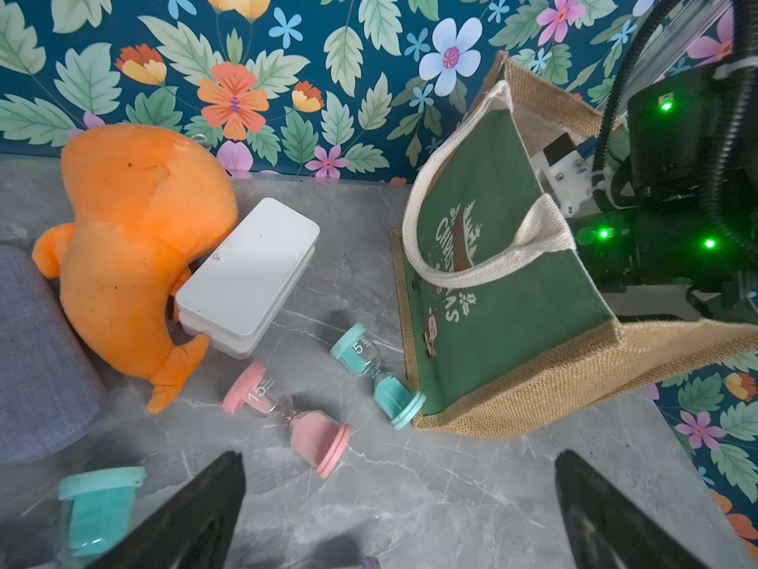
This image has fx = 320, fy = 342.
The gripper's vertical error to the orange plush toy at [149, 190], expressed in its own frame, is 38 millimetres up.
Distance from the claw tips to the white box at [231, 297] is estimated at 230 millimetres.
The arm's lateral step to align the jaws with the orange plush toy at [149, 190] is 198 millimetres left.
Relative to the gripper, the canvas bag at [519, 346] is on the right.
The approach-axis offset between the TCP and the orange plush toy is 191 millimetres.
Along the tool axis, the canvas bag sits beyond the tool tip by 121 millimetres.
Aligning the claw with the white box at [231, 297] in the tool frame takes 145 millimetres left and 42 millimetres down.
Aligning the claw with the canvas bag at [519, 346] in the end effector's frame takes 82 millimetres right and 51 millimetres down.
